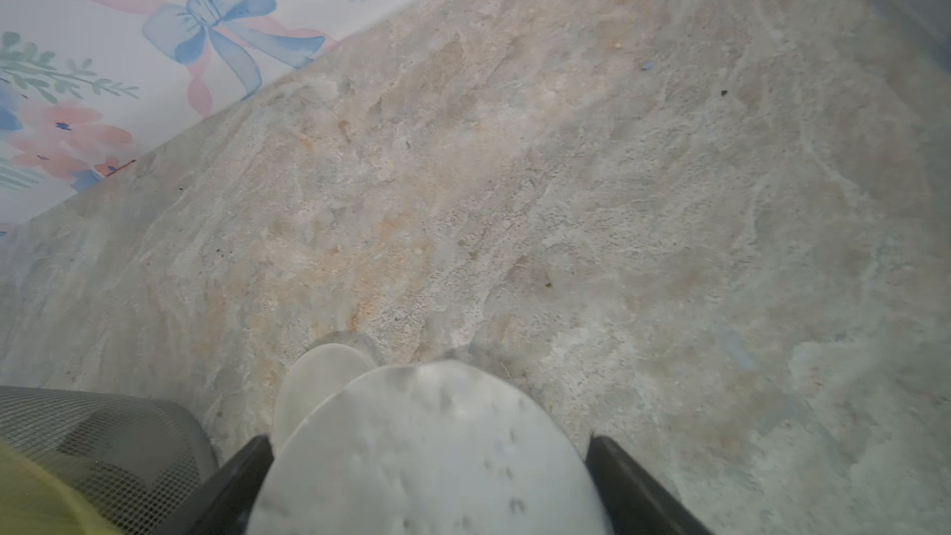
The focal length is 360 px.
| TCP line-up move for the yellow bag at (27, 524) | left by 189 millimeters; down by 88 millimeters |
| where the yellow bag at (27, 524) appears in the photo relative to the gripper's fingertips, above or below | below |
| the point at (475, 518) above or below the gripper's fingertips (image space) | below |
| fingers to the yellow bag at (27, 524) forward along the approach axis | 29 millimeters |
